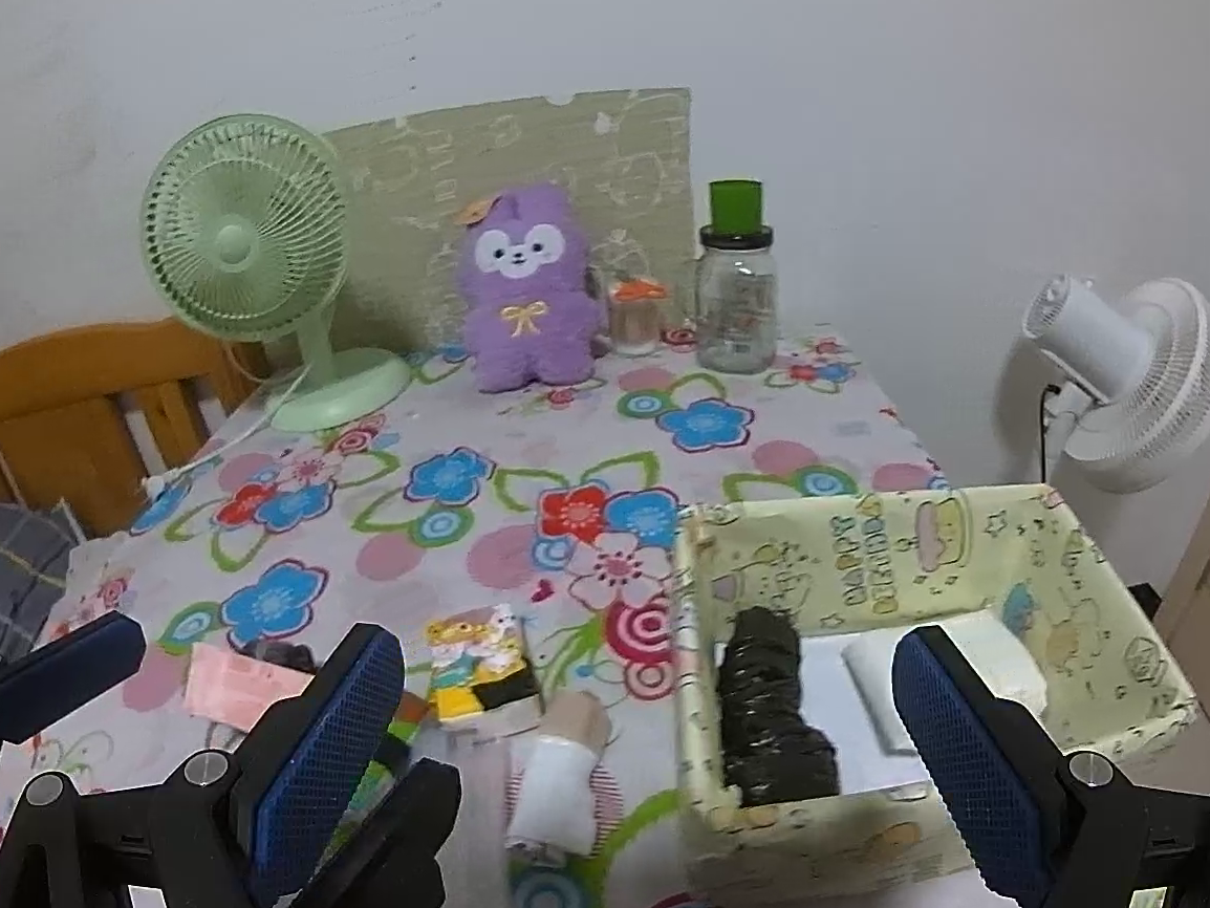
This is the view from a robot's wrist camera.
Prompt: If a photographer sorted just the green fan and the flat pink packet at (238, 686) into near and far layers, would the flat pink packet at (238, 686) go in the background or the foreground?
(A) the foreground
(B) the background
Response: (A) the foreground

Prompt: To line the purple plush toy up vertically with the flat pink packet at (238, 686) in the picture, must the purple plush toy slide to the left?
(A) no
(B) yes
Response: (B) yes

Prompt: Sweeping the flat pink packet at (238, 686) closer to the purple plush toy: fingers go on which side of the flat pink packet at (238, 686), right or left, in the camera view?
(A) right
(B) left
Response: (B) left

